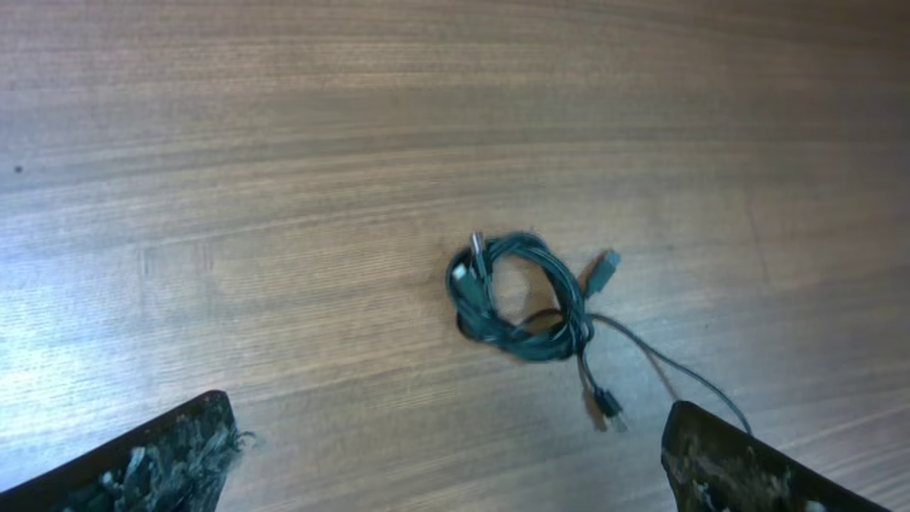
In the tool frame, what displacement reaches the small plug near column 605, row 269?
11.4 centimeters to the right, 9.1 centimeters down, 24.1 centimeters forward.
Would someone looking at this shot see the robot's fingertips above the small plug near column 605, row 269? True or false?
False.
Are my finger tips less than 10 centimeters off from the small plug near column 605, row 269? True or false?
False.
